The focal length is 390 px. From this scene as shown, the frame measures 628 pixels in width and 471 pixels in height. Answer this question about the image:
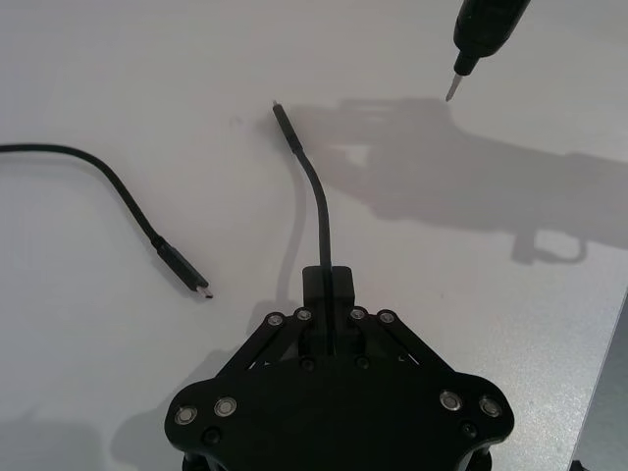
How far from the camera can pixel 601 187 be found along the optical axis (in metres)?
0.24

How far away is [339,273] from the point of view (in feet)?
0.54

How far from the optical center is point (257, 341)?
0.14m

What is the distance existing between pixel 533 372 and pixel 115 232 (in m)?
0.22

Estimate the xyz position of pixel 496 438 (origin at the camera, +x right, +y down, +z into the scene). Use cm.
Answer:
(4.4, 4.8, 9.2)

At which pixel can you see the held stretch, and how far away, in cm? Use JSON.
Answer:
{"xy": [320, 201], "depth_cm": 20.7}

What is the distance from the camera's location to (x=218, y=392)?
10.4cm

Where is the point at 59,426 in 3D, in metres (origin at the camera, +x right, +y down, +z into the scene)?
(-0.102, 0.076, 0.153)

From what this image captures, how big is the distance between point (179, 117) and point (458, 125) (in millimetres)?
185

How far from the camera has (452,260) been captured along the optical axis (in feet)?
0.67

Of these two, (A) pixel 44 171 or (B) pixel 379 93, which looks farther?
(B) pixel 379 93

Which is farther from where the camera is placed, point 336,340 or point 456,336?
point 456,336

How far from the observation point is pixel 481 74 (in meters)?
0.29

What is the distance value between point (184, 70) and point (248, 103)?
0.197ft

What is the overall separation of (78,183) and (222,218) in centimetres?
8.9

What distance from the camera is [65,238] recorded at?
0.657 feet

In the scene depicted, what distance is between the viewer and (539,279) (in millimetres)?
203

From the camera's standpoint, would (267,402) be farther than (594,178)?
No
